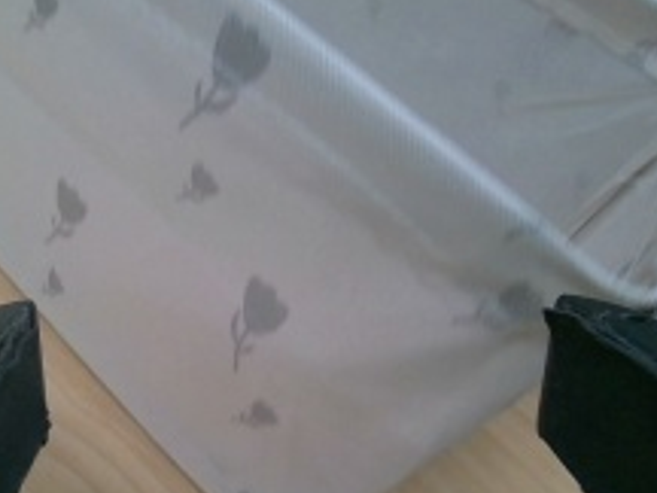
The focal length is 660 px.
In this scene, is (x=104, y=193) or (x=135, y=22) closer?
(x=135, y=22)

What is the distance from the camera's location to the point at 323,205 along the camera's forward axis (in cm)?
18.3

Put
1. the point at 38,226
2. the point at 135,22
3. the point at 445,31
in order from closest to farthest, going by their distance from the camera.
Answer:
the point at 135,22 < the point at 38,226 < the point at 445,31

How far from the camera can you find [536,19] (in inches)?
16.10

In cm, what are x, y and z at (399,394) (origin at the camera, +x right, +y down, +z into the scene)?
(2.0, 4.4, 19.7)

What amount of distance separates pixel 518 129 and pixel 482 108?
27 mm

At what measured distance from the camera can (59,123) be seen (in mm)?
233

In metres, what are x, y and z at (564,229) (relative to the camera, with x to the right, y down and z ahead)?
(0.144, -0.010, 0.434)

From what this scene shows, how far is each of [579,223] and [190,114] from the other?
0.301 metres

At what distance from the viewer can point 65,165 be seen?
0.797 feet

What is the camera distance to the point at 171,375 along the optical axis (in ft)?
0.838

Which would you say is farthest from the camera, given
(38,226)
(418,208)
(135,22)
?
(38,226)

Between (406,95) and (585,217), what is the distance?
14.0cm

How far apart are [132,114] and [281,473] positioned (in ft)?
0.458

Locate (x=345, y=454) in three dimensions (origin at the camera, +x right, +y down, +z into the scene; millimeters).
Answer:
(5, 70, 222)

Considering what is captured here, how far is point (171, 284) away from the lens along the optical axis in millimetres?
233

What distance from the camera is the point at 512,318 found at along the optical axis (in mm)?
166

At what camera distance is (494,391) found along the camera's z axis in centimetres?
18.2

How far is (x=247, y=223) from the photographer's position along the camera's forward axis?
20.1cm

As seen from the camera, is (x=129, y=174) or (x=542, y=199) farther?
(x=542, y=199)

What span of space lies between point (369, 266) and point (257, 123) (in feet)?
0.165

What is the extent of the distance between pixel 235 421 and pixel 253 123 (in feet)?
0.383

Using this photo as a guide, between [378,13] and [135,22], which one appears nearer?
[135,22]
